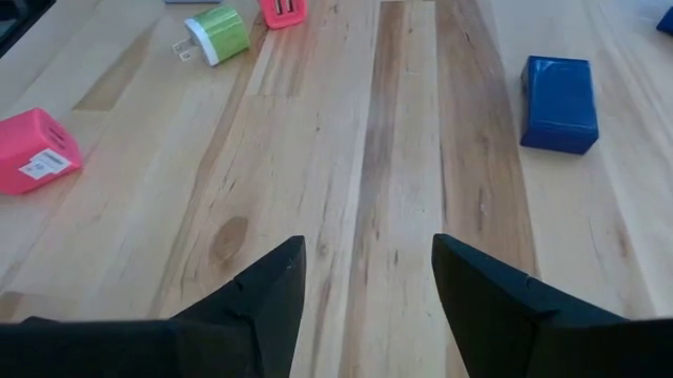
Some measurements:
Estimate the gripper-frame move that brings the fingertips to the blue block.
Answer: Right 109 mm, up 35 mm, forward 96 mm.
